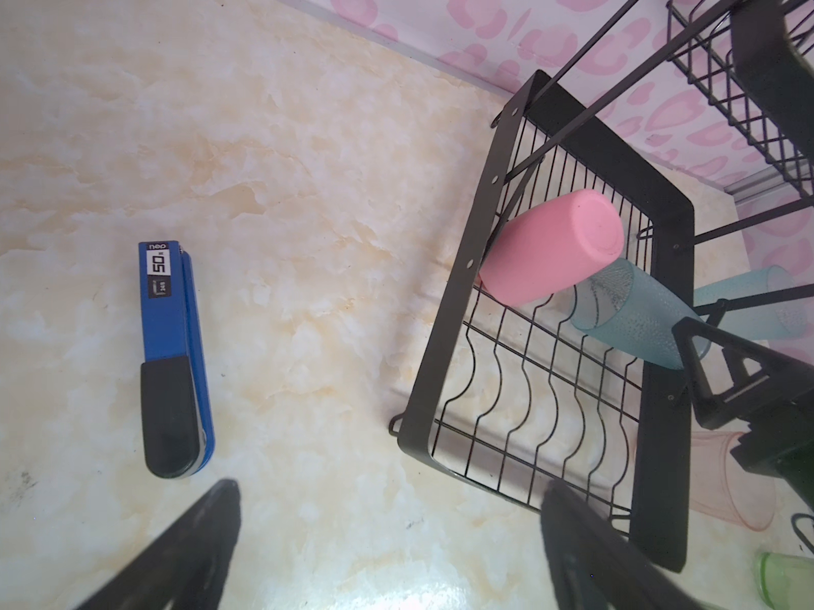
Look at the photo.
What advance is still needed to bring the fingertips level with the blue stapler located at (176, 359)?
11.3 centimeters
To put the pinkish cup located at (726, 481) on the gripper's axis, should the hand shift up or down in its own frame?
down
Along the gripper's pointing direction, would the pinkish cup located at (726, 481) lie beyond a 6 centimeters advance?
yes
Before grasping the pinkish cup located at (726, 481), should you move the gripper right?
yes
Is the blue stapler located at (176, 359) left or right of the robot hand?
left
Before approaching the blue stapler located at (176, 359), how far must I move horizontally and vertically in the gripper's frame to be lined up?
left: 12.6 centimeters, down: 3.3 centimeters
